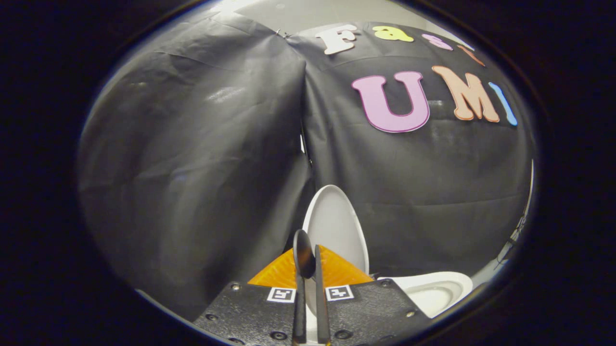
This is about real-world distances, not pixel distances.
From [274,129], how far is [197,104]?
0.762ft

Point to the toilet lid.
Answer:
(334, 226)

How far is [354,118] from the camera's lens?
55.5 centimetres

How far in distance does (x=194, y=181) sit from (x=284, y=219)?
0.27 meters

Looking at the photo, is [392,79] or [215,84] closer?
[215,84]

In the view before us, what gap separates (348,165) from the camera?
561 mm

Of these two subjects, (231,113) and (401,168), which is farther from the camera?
(401,168)

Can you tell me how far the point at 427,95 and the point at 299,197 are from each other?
2.271ft

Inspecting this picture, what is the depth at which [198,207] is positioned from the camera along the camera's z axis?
0.22 metres

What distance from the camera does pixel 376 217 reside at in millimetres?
540

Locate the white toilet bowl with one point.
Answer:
(432, 290)

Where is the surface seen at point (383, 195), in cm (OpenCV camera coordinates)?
(26.2, 8.2, 52.3)

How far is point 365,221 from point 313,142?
1.332 feet

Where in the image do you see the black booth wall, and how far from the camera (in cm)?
[192, 158], 22.9 cm

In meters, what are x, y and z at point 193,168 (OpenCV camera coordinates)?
(-0.224, -0.016, 0.227)

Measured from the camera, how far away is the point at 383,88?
500mm

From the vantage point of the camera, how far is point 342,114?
57.1 centimetres

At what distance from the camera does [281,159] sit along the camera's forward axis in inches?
17.59

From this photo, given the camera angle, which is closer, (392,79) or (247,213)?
(247,213)

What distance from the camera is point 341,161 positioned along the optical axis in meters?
0.57
